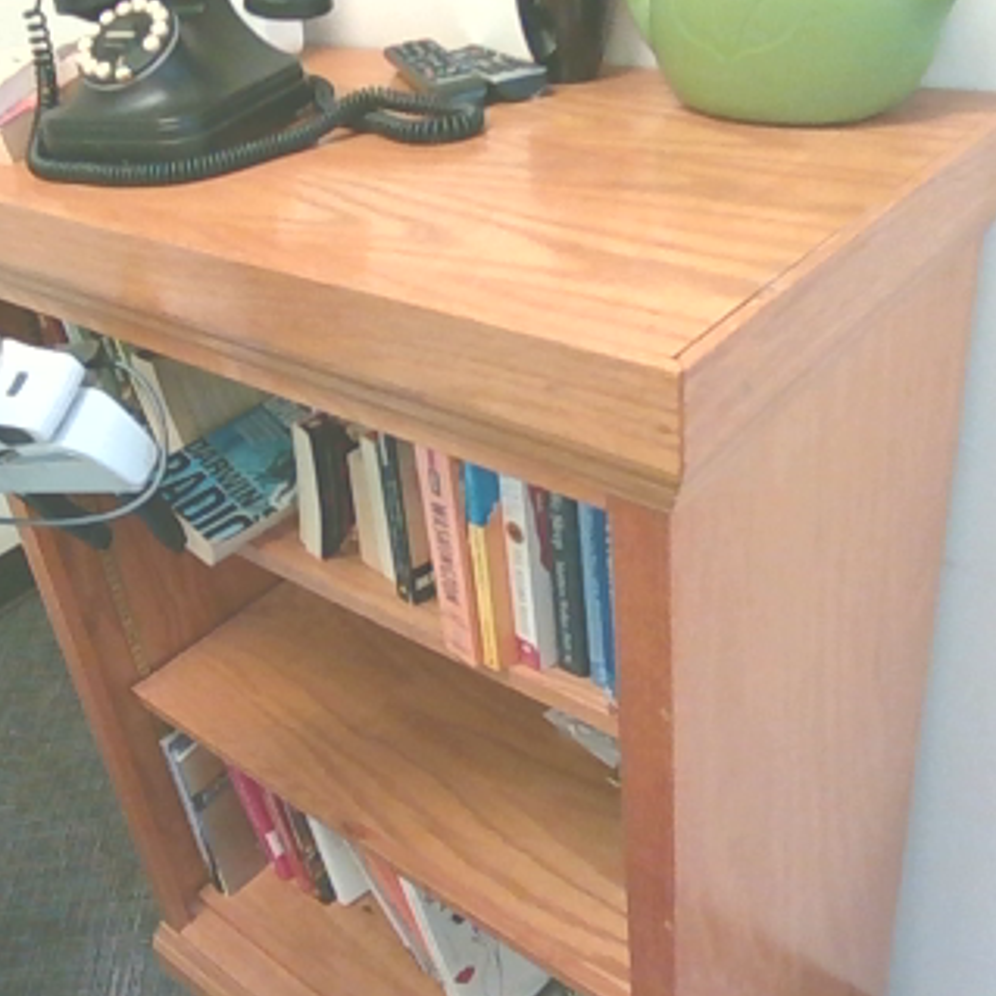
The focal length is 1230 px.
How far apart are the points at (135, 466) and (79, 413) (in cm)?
5.4
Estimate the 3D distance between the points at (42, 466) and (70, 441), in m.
0.076
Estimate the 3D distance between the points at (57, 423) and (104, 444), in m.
0.036
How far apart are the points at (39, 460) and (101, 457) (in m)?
0.073
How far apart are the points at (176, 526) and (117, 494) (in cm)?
6.8
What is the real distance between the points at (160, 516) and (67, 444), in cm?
13.2
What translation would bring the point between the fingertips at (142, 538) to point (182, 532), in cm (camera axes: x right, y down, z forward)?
3.8, -0.6, -3.2
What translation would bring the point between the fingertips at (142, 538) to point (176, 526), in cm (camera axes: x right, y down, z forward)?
3.4, -1.1, -4.0
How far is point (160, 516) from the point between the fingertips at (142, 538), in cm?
6.6
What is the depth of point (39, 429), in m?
0.810
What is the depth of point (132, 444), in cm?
85.6
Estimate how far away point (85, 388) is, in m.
0.845
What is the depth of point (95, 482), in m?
0.881
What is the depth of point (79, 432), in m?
0.829
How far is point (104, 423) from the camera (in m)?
0.840
